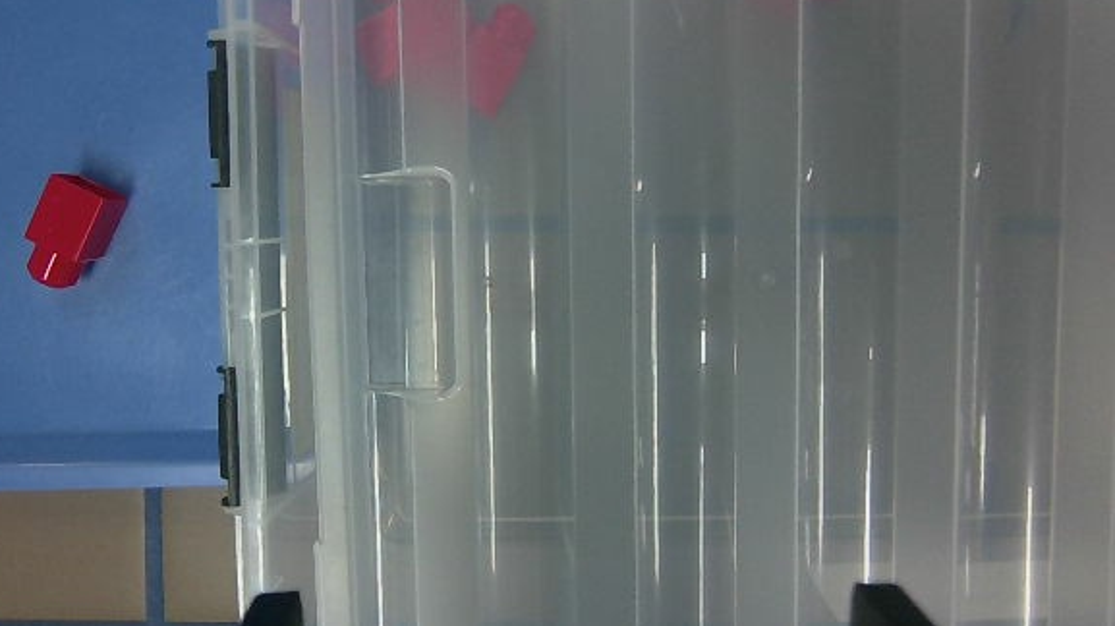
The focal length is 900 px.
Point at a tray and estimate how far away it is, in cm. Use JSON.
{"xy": [35, 379], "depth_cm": 49.6}
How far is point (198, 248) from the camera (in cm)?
48.9
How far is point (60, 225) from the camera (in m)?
0.46
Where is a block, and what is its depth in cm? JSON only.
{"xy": [74, 228], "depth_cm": 46.3}
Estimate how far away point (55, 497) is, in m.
0.50
